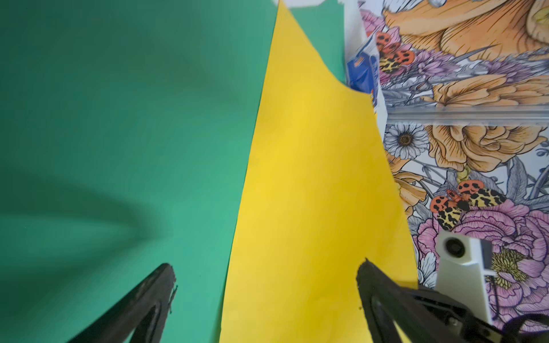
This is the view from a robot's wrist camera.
To be aimed dead at the green sheet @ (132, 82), I should move in my camera view up.
The forward distance from the fingertips along the tool axis to the green sheet is 36 millimetres.
Taken left-right from the claw, the green sheet is located 65 millimetres to the left.
